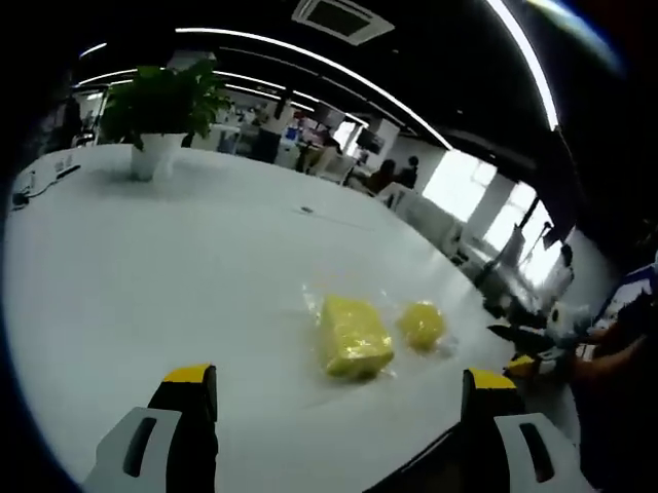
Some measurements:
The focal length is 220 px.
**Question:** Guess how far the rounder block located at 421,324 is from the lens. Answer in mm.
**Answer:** about 311 mm

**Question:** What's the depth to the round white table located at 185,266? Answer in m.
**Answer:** about 0.234 m

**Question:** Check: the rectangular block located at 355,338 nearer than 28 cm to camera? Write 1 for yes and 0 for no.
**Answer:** 1

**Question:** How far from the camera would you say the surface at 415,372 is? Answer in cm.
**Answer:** about 26.9 cm

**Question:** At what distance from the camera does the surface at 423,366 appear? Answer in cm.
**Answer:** about 28.6 cm

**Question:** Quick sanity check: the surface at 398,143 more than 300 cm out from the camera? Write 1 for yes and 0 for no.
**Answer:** 1

